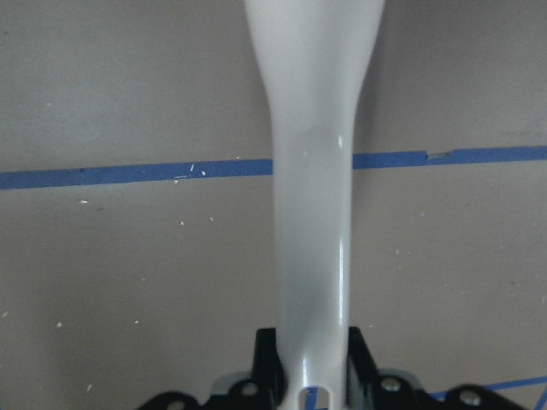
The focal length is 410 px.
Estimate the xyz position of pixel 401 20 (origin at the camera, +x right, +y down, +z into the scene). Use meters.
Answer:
(0.064, -0.092, 0.204)

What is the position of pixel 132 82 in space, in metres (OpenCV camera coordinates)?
(-0.068, -0.060, 0.200)

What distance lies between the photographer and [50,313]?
26.1 cm

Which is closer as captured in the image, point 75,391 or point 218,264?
point 218,264

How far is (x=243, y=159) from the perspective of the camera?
22.8 centimetres

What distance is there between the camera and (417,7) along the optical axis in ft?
0.663

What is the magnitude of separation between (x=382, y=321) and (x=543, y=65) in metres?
0.200

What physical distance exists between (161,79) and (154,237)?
0.093m

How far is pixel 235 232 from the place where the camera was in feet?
0.824

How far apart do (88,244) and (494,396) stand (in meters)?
0.215

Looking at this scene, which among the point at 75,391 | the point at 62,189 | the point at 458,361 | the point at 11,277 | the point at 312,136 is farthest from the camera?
the point at 458,361

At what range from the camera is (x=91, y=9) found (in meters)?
0.182

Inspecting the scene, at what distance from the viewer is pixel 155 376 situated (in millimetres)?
303

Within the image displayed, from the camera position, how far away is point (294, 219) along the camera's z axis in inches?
4.49

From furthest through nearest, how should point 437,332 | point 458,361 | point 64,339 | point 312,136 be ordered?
1. point 458,361
2. point 437,332
3. point 64,339
4. point 312,136

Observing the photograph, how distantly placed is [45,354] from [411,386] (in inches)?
10.17

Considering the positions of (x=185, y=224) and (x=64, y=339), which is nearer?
(x=185, y=224)

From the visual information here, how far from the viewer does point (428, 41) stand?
211mm

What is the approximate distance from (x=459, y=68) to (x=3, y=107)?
0.233 meters

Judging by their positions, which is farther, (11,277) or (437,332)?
(437,332)

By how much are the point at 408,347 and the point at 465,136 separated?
0.181 meters

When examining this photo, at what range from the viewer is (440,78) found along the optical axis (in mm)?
222

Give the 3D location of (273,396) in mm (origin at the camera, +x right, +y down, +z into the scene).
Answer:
(0, 56, 120)
